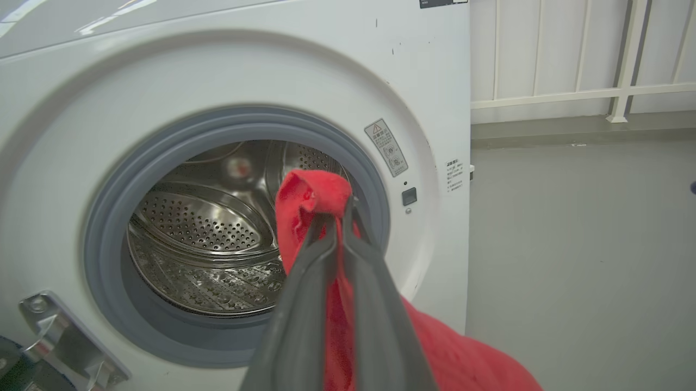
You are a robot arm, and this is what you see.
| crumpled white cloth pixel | Not in frame. |
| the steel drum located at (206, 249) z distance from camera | 68.0 cm. |
